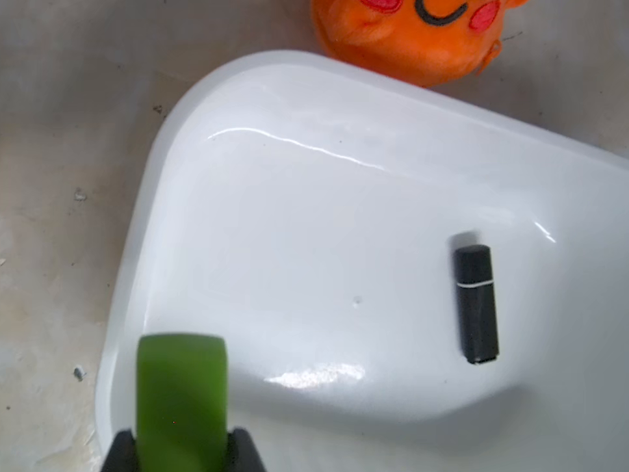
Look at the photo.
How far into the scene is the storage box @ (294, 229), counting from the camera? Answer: It's about 22.0 centimeters away.
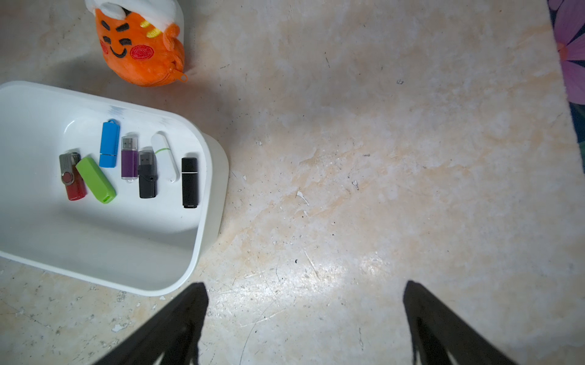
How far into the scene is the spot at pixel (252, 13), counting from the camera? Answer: It's about 24.4 centimeters away.
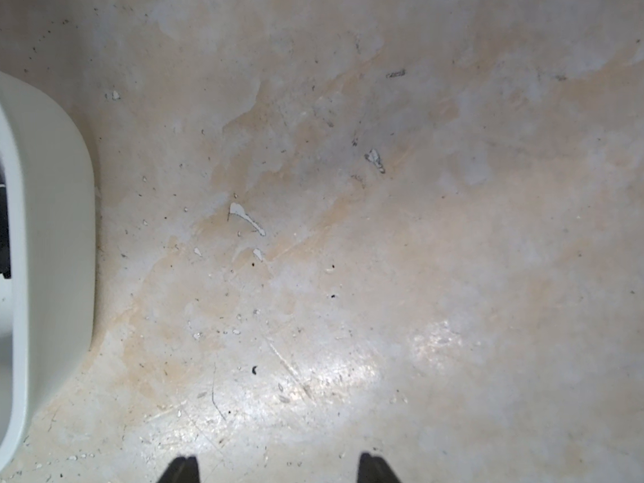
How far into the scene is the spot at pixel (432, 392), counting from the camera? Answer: It's about 19.4 centimeters away.
